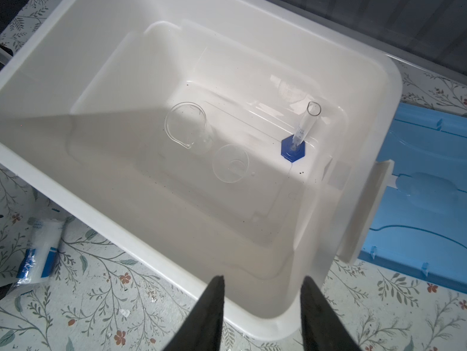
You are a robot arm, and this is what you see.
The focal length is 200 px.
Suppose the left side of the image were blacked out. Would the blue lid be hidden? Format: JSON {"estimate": "no"}
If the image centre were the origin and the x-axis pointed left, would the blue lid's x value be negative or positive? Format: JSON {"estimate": "negative"}
